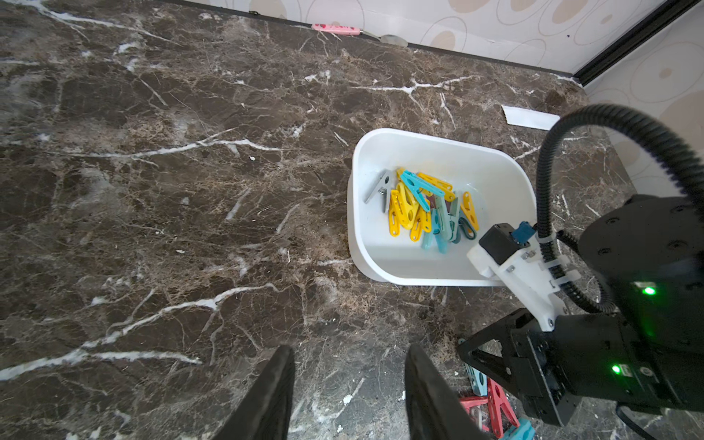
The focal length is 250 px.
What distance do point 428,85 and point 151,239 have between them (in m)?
0.446

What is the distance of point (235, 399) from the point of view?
217mm

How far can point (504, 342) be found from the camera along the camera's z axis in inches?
8.71

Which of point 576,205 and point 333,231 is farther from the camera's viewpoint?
point 576,205

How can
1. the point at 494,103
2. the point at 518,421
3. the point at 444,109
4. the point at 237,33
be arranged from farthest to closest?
the point at 494,103
the point at 444,109
the point at 237,33
the point at 518,421

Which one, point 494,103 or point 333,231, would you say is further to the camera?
point 494,103

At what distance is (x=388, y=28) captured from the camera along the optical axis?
1.481ft

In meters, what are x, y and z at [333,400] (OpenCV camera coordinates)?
(-0.014, 0.164, 0.238)

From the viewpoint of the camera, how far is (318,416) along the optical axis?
0.755ft

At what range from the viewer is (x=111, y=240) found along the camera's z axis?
0.227 meters

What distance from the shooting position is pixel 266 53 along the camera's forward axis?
34.5 centimetres

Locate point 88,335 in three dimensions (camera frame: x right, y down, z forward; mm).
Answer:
(-214, 89, 202)

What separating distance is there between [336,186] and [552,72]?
625 millimetres

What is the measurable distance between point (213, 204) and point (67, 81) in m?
0.195

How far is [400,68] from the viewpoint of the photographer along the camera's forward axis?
1.369 ft

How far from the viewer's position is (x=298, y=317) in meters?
0.252

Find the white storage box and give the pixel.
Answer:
[358, 213]

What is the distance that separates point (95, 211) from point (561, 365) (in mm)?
422
